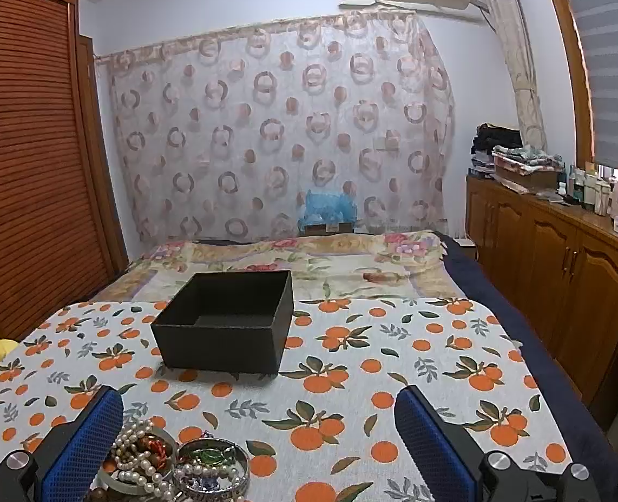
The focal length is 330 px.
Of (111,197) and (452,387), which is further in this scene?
(111,197)

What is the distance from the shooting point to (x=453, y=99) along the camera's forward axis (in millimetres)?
1943

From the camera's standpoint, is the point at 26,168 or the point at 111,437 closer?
the point at 111,437

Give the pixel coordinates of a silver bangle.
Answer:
(214, 466)

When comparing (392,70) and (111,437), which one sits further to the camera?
(392,70)

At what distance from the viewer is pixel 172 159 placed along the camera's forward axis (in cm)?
211.3

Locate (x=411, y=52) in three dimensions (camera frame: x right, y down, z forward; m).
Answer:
(0.711, -1.320, 1.855)

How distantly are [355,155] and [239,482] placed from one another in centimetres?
212.3

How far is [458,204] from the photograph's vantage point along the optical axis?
2183mm

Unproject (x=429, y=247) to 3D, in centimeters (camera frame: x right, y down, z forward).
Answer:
(53.4, -2.7, 140.7)

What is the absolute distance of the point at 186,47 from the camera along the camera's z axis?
1860 millimetres

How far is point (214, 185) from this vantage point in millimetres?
2177

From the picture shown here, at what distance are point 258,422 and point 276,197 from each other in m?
2.033

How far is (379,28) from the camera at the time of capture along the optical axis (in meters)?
1.814

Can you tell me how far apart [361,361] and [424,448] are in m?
0.249

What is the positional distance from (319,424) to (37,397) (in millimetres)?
320

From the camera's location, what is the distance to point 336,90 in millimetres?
1982

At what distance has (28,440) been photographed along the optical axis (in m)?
0.200
